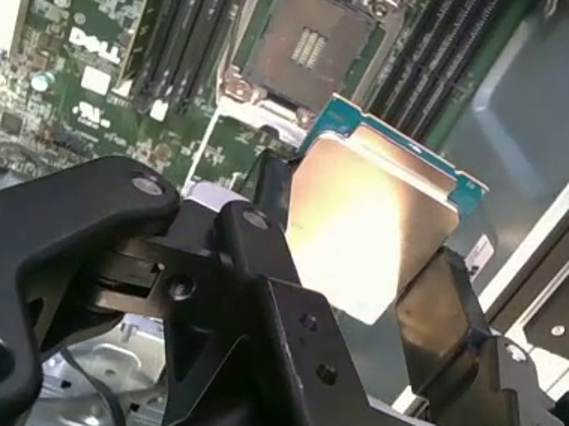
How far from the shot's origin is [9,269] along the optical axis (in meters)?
0.077

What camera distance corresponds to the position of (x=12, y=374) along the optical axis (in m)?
0.064

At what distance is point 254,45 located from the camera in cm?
32.0

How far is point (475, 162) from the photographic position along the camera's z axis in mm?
290

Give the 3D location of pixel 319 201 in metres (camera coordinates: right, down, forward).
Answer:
(0.009, -0.003, 0.153)

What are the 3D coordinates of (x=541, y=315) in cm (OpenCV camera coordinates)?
(18.7, 7.5, 41.4)

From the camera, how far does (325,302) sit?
95 mm

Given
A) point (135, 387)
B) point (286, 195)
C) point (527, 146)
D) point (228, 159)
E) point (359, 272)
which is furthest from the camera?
point (228, 159)

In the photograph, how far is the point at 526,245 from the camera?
7.84 inches

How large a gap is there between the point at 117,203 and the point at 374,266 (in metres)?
0.079

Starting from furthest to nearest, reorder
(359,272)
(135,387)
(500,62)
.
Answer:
(135,387)
(500,62)
(359,272)

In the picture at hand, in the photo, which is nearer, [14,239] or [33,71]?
[14,239]

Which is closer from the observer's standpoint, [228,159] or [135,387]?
[135,387]

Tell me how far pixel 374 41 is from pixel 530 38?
7.9 cm

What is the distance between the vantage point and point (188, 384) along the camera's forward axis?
0.359 feet

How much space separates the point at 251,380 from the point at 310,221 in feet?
0.243

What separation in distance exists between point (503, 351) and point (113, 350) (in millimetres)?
253

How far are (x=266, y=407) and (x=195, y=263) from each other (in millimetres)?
37

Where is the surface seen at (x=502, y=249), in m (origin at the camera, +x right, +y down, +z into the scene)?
(0.086, 0.014, 0.227)

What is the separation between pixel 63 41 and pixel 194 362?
268mm

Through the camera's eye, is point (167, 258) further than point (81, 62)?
No

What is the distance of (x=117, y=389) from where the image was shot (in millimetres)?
333

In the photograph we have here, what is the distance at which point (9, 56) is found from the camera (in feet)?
1.093
